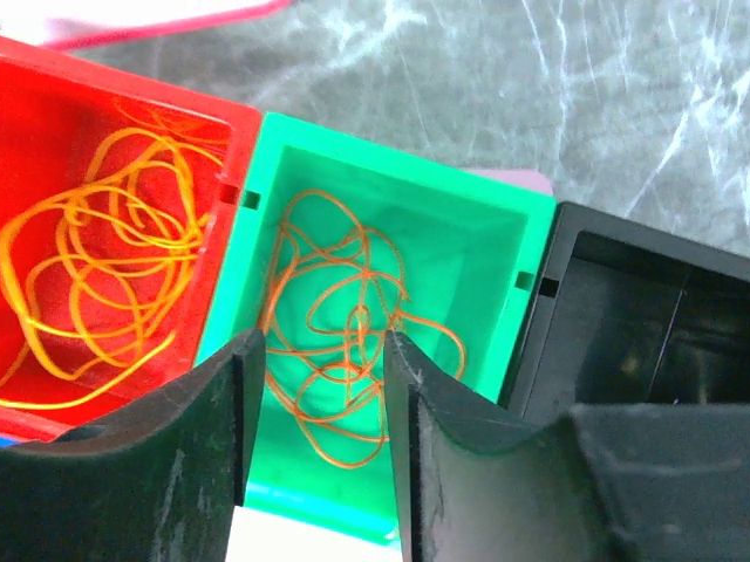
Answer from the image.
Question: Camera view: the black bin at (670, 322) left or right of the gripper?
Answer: right

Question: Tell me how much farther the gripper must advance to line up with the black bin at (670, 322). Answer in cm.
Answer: 8.0

